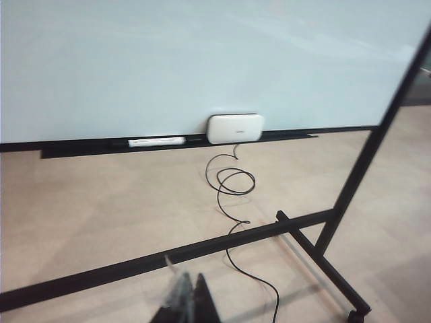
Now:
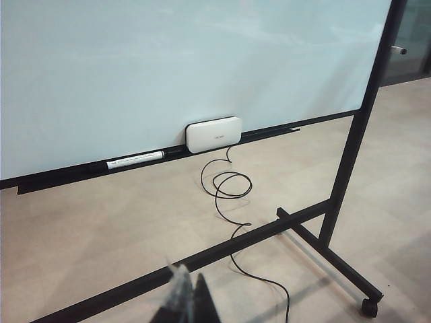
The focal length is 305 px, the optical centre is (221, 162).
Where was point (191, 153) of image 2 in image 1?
[210, 144]
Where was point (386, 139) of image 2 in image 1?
[393, 159]
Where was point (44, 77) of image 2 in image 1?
[83, 47]
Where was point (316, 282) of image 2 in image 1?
[306, 287]
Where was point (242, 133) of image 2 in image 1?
[263, 132]
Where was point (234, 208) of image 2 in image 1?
[234, 205]
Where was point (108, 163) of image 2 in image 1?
[129, 141]
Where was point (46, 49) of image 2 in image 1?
[89, 20]
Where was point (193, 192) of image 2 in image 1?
[196, 183]
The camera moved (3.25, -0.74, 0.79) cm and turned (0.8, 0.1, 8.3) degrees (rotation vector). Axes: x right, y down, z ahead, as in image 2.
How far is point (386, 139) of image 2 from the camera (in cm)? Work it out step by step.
Same point in image 1: (393, 159)
Lens distortion: small
With the camera's turn undone = (393, 159) rotated by (-0.8, -0.1, -8.3) degrees = (390, 139)
Shift in x = 390 - 386 = 4 px, too small to triangulate
Depth ≈ 240.6 cm
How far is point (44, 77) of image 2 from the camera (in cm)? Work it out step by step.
Same point in image 1: (83, 47)
Lens distortion: small
With the camera's turn undone = (83, 47) rotated by (-0.8, -0.1, -8.3) degrees = (68, 73)
Shift in x = 68 - 44 = 24 px
Pixels from centre = 68 - 221 = -153 px
Depth = (focal length · move right - pixels from centre · move ahead) / shift = (305 · 3.25 - (-153) · 0.79) / 24 = (991.25 - (-120.87)) / 24 = 1112.12 / 24 = 46.3 cm
